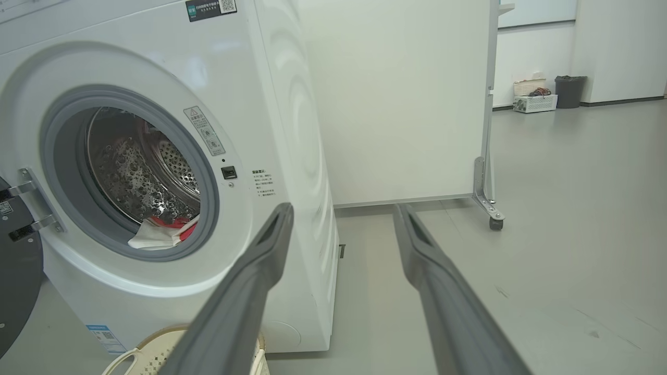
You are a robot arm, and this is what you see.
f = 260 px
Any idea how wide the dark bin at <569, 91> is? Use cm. 23.1cm
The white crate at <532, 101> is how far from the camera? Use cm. 237.9cm
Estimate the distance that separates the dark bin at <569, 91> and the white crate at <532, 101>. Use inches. 11.6in
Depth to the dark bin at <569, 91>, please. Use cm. 225.2cm
